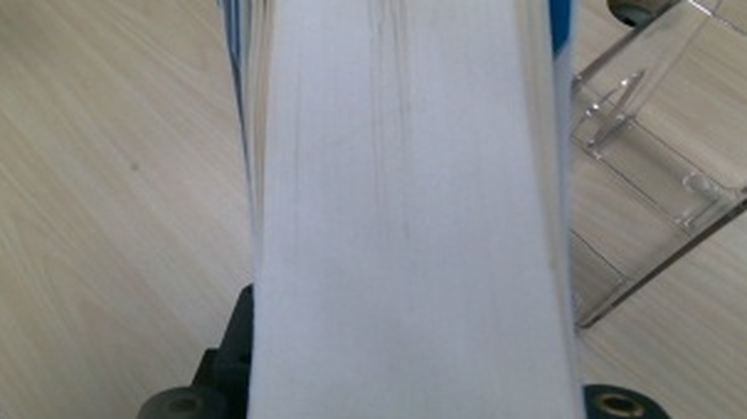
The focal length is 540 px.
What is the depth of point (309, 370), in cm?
7.2
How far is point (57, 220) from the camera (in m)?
0.345
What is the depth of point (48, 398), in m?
0.298
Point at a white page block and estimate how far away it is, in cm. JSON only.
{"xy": [415, 277], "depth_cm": 7.5}
